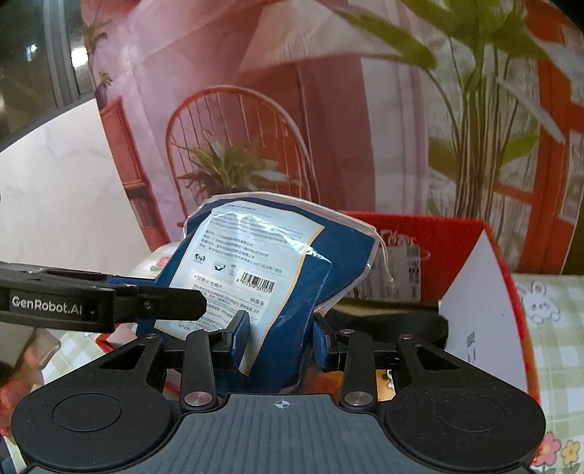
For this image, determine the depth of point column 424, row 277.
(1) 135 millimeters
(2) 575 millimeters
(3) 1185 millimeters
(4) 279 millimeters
4
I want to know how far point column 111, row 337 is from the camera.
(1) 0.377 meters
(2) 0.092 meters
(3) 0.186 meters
3
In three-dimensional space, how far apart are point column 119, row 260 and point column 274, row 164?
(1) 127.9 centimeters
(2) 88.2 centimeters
2
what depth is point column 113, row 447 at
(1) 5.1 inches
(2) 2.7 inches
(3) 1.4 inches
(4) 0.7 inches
3
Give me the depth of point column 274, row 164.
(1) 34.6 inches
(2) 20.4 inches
2
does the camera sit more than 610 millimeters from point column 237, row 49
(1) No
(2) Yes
1
